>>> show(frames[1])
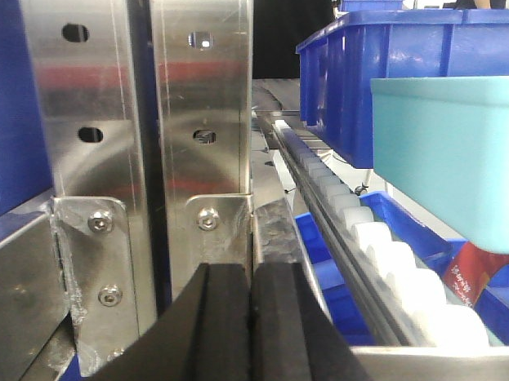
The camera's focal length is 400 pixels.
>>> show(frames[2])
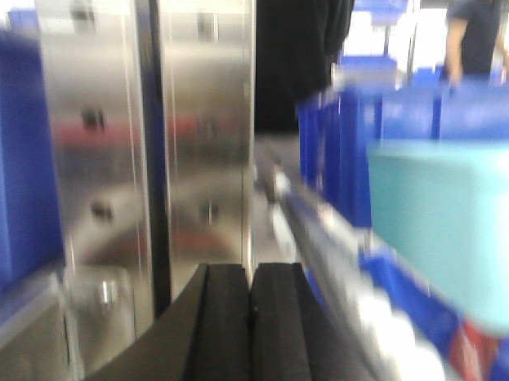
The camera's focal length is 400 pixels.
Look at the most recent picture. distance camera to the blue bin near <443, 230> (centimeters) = 31.7
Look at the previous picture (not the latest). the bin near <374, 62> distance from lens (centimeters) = 44.1
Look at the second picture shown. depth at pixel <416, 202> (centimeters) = 36.9
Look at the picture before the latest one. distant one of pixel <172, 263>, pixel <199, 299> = pixel <172, 263>
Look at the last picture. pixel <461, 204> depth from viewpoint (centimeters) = 28.8
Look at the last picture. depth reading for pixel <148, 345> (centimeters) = 7.9
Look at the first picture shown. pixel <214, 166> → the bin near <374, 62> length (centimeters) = 28.6
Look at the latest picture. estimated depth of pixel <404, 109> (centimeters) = 48.6
